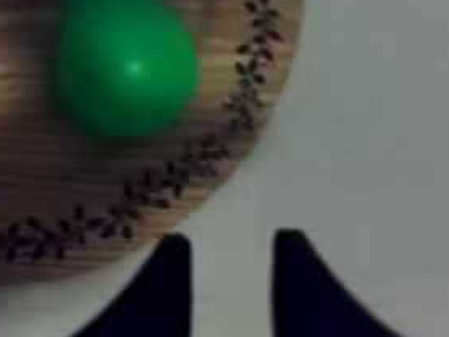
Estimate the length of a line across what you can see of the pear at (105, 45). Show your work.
Physical span: about 7.0 cm
Edges: (62, 4), (180, 115)
Span in the image = sqrt((180 - 62)^2 + (115 - 4)^2) = 162 px
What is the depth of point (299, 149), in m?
0.35
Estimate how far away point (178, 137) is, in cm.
30.4
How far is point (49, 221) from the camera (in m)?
0.28
